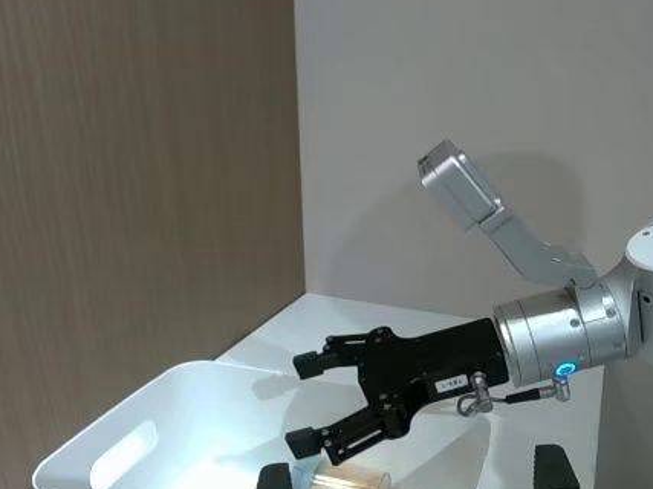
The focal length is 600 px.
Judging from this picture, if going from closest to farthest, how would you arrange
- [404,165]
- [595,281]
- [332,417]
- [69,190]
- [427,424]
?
[595,281] → [427,424] → [332,417] → [69,190] → [404,165]

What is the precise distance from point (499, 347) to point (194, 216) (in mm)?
474

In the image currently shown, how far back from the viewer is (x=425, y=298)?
929 millimetres

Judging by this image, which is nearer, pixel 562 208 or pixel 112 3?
pixel 112 3

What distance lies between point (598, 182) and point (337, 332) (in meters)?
0.419

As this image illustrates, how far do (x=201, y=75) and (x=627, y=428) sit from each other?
756 mm

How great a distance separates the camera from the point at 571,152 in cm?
77.6

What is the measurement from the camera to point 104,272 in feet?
2.099

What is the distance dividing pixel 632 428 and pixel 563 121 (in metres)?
0.456

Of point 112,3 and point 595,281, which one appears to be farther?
point 112,3

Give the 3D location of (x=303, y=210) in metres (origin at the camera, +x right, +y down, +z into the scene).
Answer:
(-0.035, -0.055, 0.986)

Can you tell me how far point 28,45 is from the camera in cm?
54.4

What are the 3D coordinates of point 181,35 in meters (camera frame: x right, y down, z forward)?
(-0.161, -0.233, 0.706)

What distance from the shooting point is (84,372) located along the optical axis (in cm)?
63.0

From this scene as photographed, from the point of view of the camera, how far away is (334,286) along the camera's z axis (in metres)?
0.996

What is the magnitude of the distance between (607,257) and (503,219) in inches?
21.14

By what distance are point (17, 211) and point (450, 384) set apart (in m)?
0.401

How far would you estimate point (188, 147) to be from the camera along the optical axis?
734 millimetres

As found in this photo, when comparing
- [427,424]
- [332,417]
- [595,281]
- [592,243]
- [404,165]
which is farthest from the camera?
[404,165]

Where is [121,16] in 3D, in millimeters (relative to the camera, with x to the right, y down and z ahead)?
(-200, -225, 627)

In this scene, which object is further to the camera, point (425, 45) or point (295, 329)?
point (295, 329)

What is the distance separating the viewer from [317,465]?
20.77 inches

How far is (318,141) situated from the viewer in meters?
0.940
